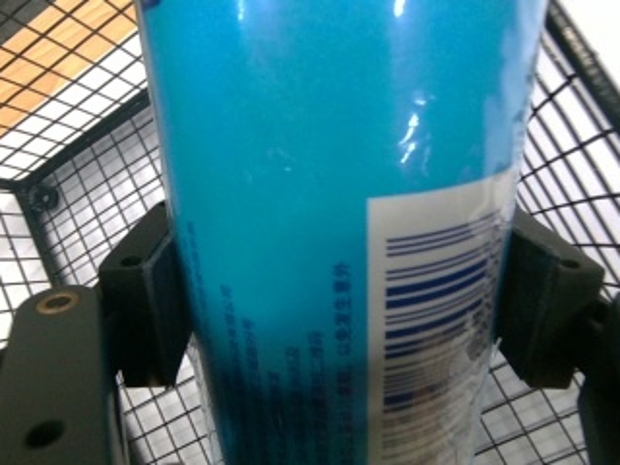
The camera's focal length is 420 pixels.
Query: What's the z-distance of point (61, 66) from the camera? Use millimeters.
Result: 199 millimeters.
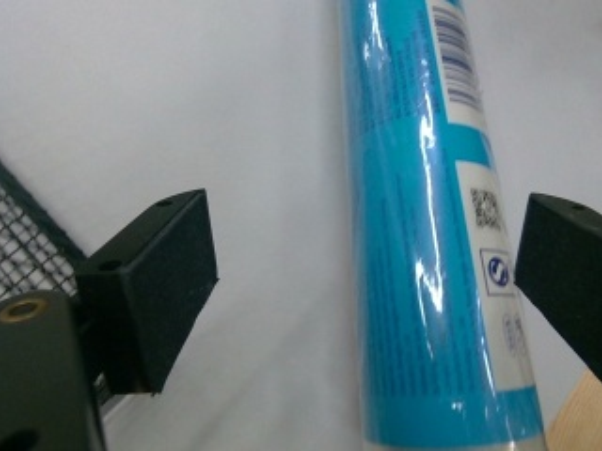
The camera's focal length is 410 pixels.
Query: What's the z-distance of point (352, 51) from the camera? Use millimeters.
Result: 172 millimeters.
